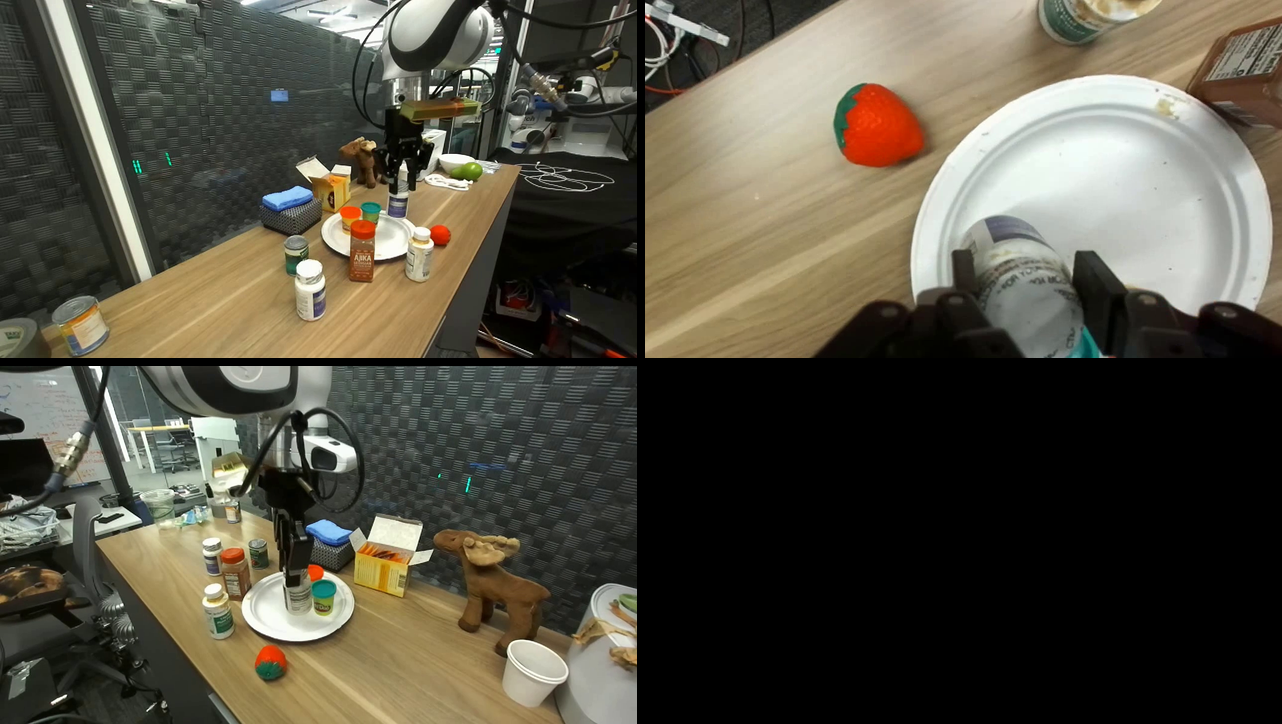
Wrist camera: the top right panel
The real-world width of the red strawberry at pixel (883,127) is close to 4.4 cm.
The white plate at pixel (1131,191) has a depth from the camera of 27.6 cm.
In camera coordinates, the red strawberry at pixel (883,127) has a depth of 23.0 cm.
